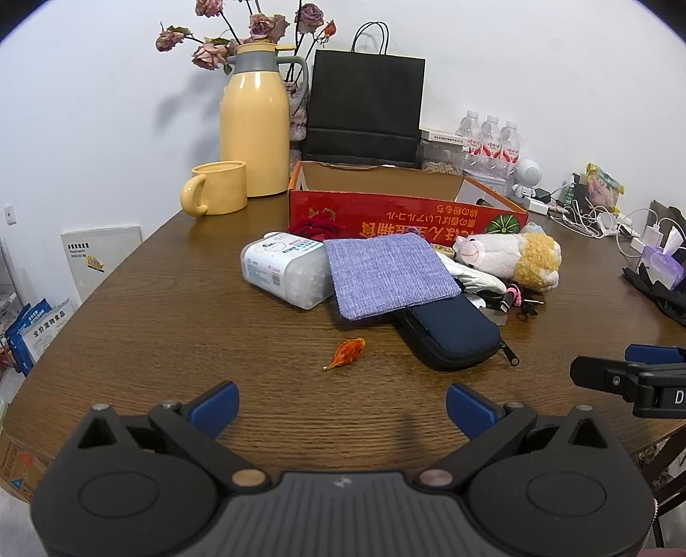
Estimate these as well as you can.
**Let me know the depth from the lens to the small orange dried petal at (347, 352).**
0.226 m.

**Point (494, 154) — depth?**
0.714 m.

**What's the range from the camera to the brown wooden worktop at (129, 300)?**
0.276 m.

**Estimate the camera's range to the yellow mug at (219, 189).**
0.457 m.

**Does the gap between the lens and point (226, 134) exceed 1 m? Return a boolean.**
False

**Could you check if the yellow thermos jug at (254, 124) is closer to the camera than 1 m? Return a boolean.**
True

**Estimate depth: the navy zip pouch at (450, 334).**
0.225 m.

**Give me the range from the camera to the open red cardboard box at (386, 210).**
0.369 m.

